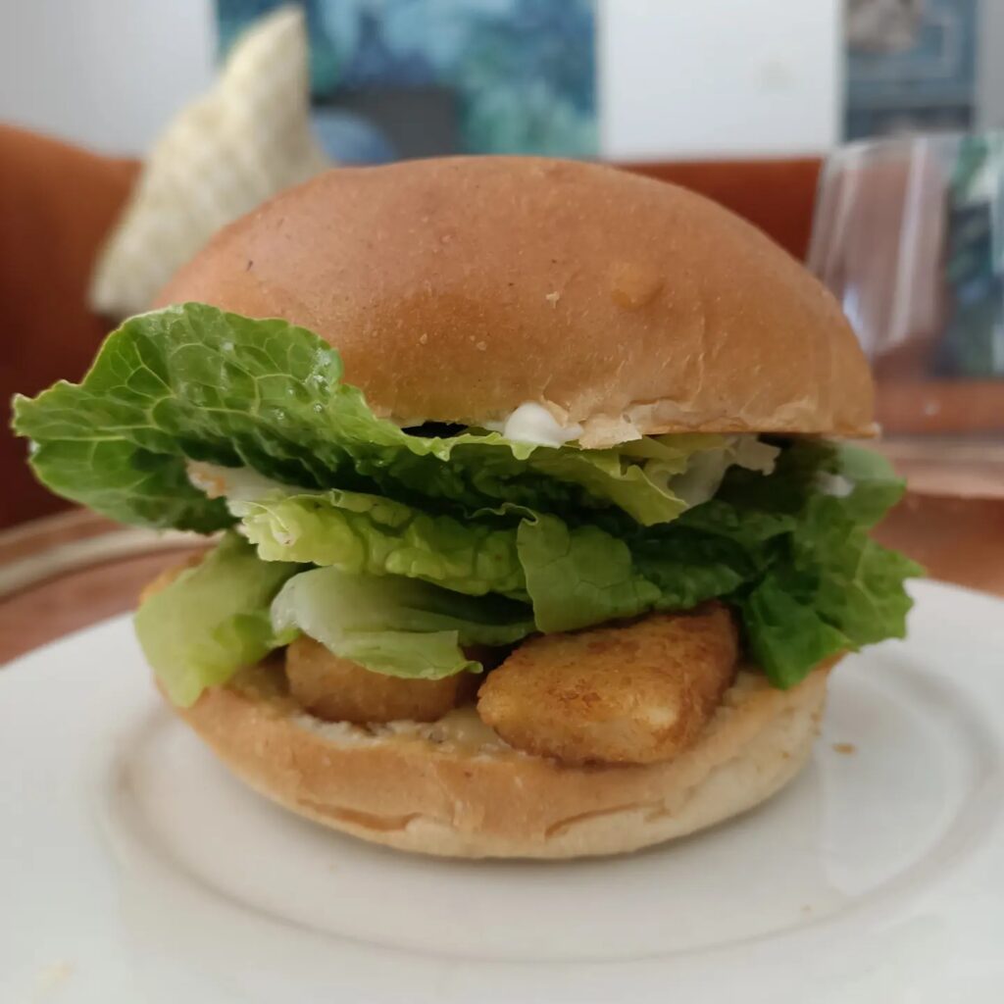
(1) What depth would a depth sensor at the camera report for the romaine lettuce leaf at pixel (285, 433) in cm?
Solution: 22.3 cm
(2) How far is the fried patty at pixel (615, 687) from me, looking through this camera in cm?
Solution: 21.8 cm
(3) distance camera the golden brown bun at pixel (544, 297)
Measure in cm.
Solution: 22.0 cm
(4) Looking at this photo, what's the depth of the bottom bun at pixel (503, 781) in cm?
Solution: 22.1 cm
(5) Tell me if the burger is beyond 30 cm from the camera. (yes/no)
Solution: no
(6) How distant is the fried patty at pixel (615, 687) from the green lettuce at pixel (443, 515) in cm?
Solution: 3.7 cm
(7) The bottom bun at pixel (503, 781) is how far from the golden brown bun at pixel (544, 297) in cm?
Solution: 6.9 cm
